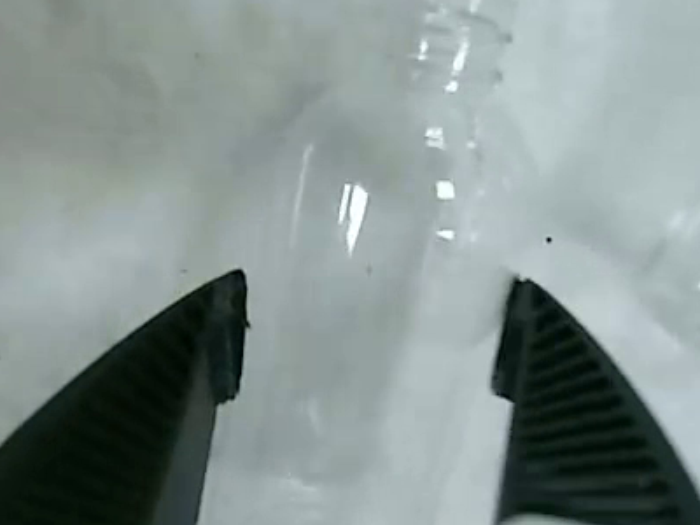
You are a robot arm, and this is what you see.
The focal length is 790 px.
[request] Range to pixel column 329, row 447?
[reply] 169 mm.
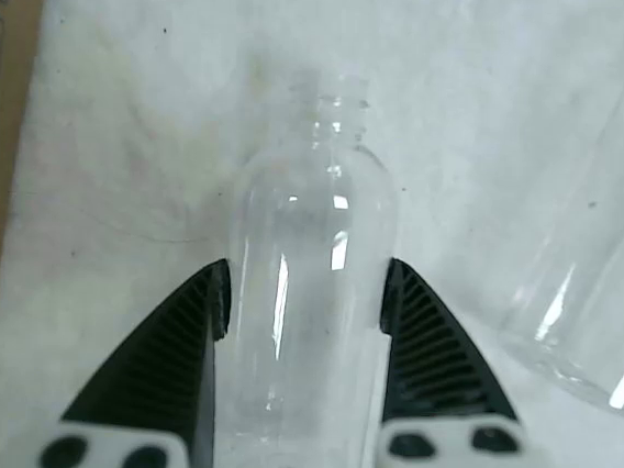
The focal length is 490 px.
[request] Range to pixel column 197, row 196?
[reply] 133 mm.
